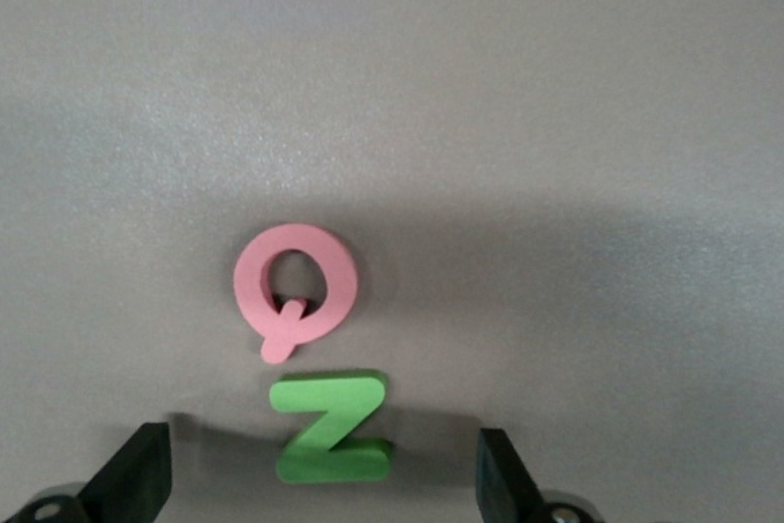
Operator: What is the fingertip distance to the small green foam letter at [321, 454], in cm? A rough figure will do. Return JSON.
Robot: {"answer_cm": 2}
